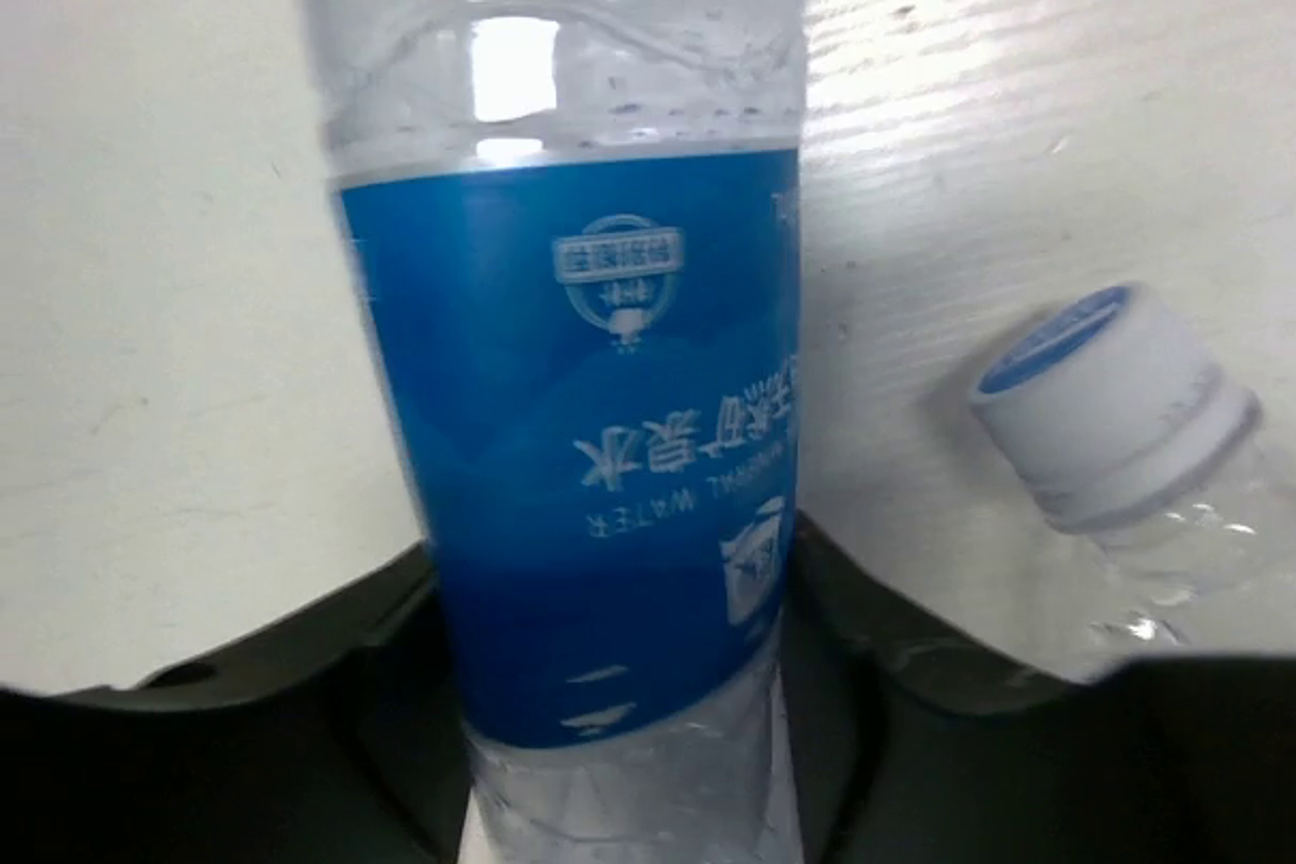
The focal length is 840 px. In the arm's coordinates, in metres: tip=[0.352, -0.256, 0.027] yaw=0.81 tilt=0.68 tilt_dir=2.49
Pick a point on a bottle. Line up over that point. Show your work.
Bottle: at (563, 93)
Going straight down, the gripper lands at: (637, 525)
Gap right in the picture: about -0.001 m
Gap up in the picture: about 0.064 m
Picture right, in the arm's axes = (cos(yaw), sin(yaw)) = (cos(0.81), sin(0.81)) = (0.689, 0.724)
Picture up, in the arm's axes = (-sin(yaw), cos(yaw)) = (-0.724, 0.689)
Move = gap right * picture right + gap up * picture up = -0.001 * (0.689, 0.724) + 0.064 * (-0.724, 0.689) = (-0.047, 0.043) m
Target = tip + move = (0.352, -0.256) + (-0.047, 0.043) = (0.305, -0.213) m
Distance to move = sqrt((-0.047)^2 + 0.043^2) = 0.064 m
Lined up to begin with (within 0.02 m)? 0.064 >= 0.02, so no
